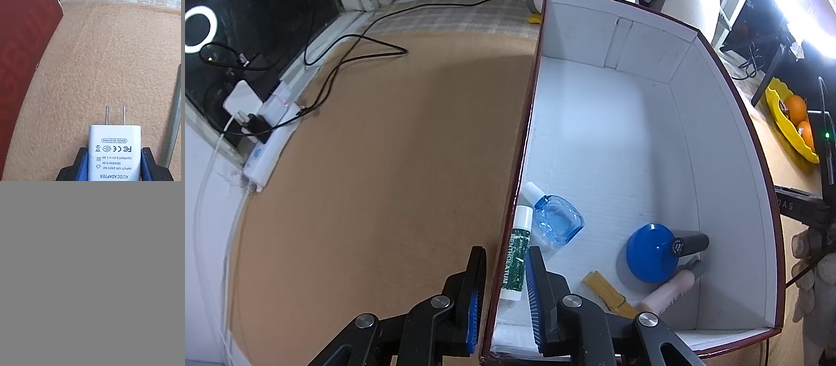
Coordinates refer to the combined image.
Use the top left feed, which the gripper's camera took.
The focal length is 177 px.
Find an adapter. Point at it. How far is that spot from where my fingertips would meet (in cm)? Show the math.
Where the fingertips would meet: pixel (115, 155), depth ≈ 12.9 cm
Adapter: pixel (114, 160), depth ≈ 10.8 cm
Ahead = object depth - fingertip depth = 10.8 - 12.9 = -2.1 cm
Right of the fingertips ≈ -0.1 cm
Down from the fingertips ≈ -0.3 cm
Straight-line distance = √(ahead² + right² + down²) = √((-2.1)² + (-0.1)² + (-0.3)²) = 2.1 cm
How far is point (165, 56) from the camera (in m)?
0.155
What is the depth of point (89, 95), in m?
0.149
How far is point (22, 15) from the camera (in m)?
0.122
